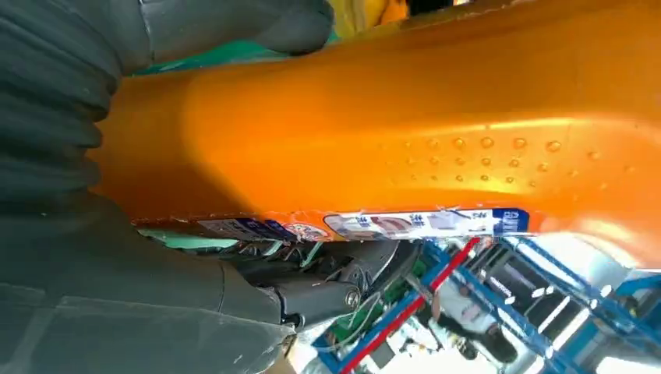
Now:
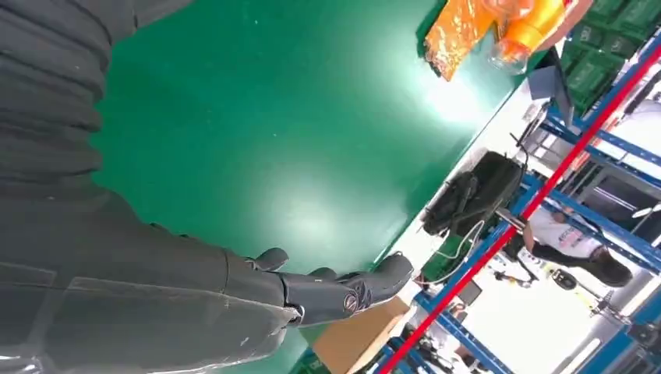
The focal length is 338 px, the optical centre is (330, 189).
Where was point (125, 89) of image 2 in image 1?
out of view
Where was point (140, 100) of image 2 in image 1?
out of view
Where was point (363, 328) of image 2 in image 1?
out of view
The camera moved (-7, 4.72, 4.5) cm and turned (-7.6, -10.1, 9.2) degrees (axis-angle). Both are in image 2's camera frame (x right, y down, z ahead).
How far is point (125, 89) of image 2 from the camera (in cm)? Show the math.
In image 1: out of view, so can't triangulate
Depth ~ 21.2 cm
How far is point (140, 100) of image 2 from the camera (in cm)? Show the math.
In image 1: out of view, so can't triangulate
Depth ~ 22.3 cm
